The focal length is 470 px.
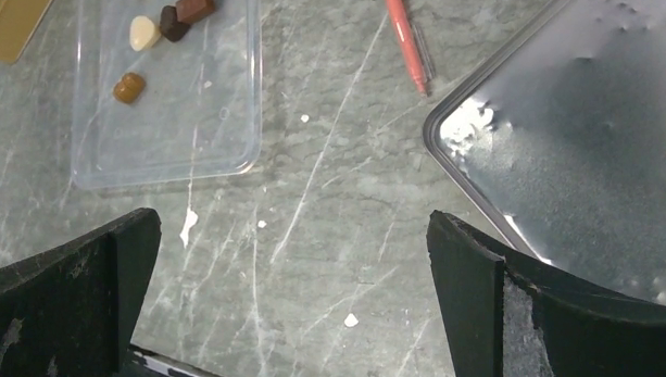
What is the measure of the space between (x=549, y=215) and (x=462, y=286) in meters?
0.205

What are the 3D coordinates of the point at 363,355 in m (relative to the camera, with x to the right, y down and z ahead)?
(0.021, 0.121, 0.349)

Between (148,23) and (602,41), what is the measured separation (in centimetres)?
38.4

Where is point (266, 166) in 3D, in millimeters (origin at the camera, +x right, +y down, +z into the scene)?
(-56, -19, 394)

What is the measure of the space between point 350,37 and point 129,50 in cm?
25.8

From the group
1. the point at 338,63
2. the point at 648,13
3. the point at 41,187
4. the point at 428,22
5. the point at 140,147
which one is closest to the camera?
the point at 648,13

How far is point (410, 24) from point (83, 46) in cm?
38.9

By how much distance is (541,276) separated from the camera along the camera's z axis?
92 millimetres

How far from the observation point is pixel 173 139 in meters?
0.446

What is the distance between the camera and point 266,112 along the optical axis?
396 mm

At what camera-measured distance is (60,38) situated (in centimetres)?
54.0

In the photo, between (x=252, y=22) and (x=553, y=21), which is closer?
(x=553, y=21)

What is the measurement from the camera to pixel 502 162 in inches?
12.20

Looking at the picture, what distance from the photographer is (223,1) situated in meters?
0.424

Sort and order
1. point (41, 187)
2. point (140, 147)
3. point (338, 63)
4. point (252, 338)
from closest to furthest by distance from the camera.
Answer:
point (338, 63) → point (252, 338) → point (140, 147) → point (41, 187)

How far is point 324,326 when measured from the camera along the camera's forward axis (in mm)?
364

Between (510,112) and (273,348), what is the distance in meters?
0.253

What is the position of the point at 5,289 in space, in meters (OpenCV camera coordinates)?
(-0.056, 0.017, 0.079)

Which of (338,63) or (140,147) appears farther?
(140,147)

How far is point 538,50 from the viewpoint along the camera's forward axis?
0.302 m

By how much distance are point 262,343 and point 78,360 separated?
0.305m

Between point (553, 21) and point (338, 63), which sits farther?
point (338, 63)

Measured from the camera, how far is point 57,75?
0.537 meters
